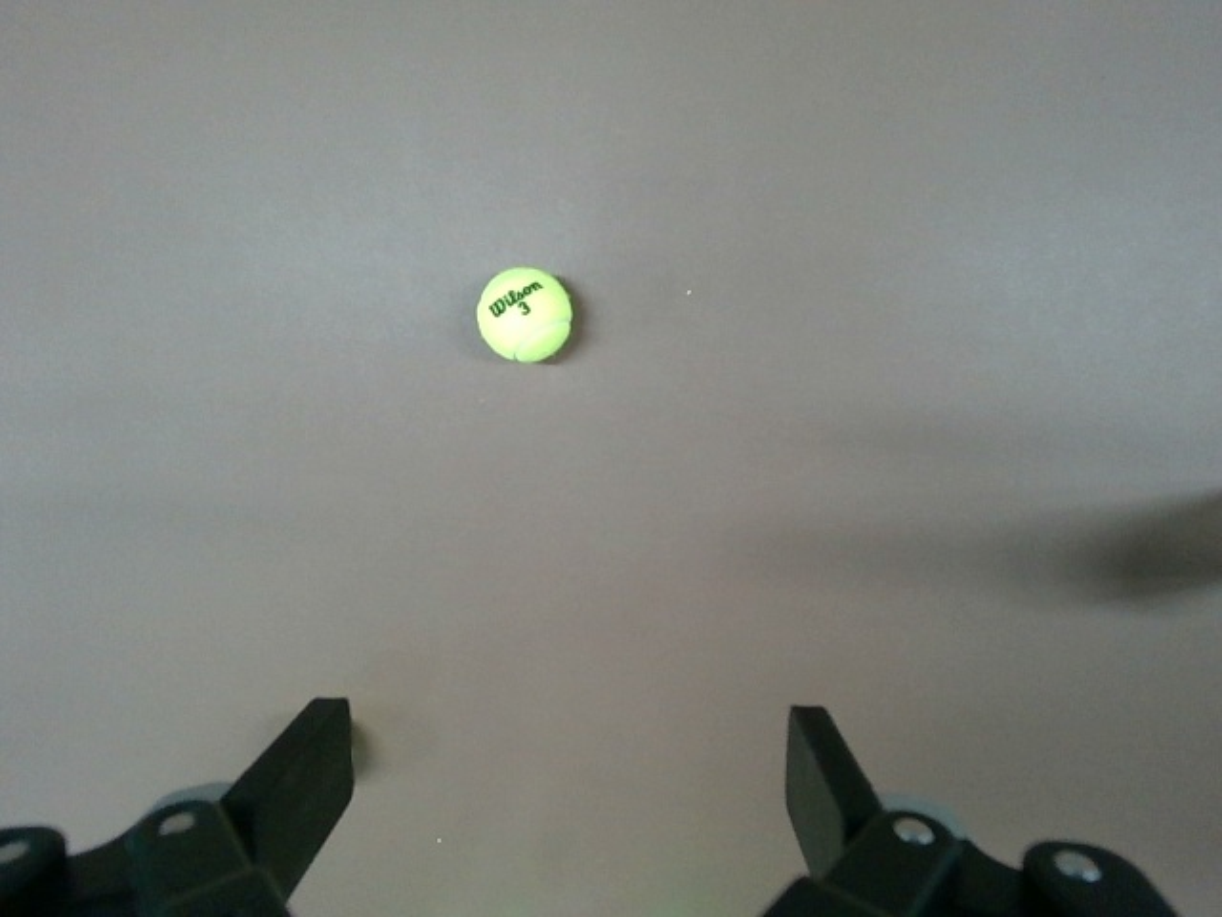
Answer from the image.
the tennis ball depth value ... 51.8cm
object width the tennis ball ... 6.8cm
